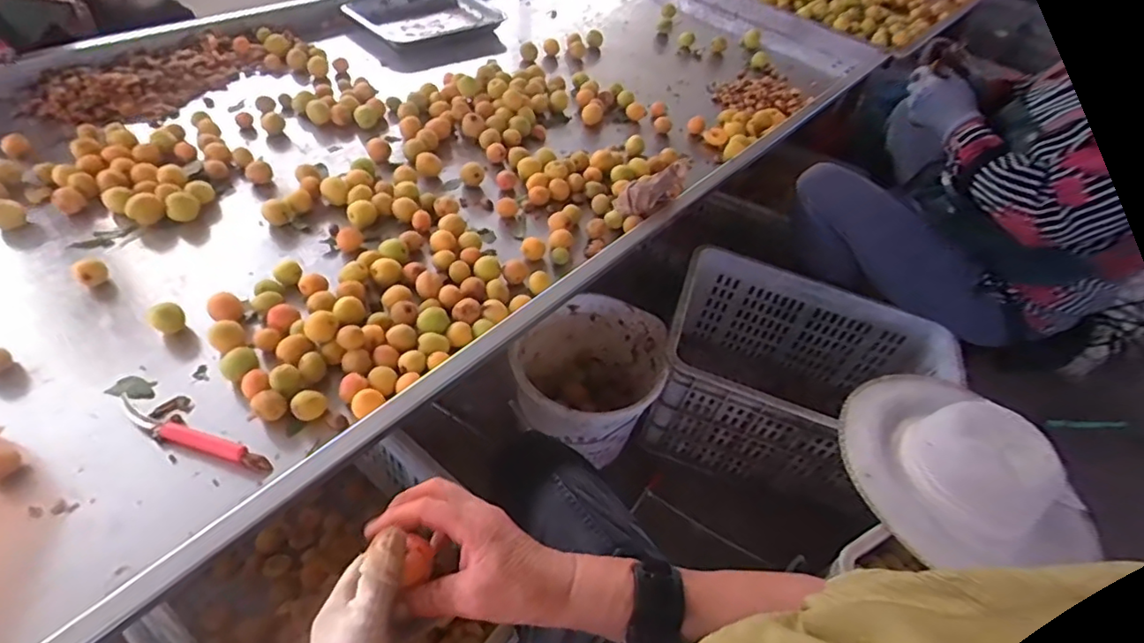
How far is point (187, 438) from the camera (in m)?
0.61
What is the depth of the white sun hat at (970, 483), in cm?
85.3
